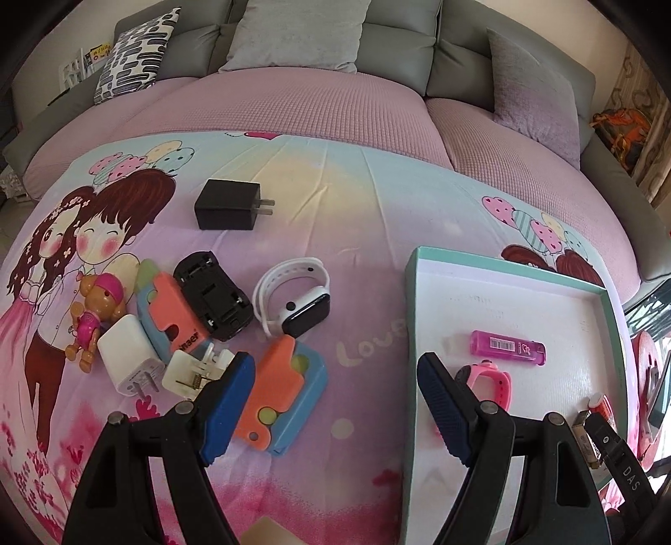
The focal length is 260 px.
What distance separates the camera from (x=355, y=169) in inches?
10.49

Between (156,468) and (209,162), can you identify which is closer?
(156,468)

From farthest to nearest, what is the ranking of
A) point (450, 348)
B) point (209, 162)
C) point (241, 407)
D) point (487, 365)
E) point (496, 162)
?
point (496, 162)
point (209, 162)
point (450, 348)
point (487, 365)
point (241, 407)

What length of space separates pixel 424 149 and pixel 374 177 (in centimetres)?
17.6

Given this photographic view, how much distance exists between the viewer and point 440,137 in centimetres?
42.6

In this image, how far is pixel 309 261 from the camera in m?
0.18

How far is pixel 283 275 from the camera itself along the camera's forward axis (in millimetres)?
185

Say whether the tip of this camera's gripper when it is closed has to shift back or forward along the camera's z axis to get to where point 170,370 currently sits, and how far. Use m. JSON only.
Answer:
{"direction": "back", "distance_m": 0.021}

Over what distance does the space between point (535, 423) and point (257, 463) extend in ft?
0.49

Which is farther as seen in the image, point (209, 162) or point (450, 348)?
point (209, 162)

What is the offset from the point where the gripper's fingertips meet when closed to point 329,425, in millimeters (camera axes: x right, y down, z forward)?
(-3, 51, 15)

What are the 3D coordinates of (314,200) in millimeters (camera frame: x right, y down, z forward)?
(-19, -85, 235)

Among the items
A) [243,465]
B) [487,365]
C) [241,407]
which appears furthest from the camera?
[487,365]

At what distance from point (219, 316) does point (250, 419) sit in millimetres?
65

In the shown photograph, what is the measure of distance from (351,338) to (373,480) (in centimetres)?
9.9

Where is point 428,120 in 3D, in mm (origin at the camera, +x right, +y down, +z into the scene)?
(208, -372, 451)

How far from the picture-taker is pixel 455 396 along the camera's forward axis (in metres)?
0.08

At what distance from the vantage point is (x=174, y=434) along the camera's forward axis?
58 millimetres

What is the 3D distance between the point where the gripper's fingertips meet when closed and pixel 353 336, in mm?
48

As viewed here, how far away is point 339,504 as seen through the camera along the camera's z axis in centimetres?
11.8

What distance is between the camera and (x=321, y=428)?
144mm

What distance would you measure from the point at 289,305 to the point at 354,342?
0.179ft

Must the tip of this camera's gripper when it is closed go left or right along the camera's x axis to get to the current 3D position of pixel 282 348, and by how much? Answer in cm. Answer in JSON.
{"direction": "left", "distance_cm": 3.1}

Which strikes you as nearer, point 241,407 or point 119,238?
point 241,407

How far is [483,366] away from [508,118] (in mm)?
747

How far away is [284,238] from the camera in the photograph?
210mm

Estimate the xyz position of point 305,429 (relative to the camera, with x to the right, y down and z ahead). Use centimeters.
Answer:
(-1.8, 8.8, 14.3)
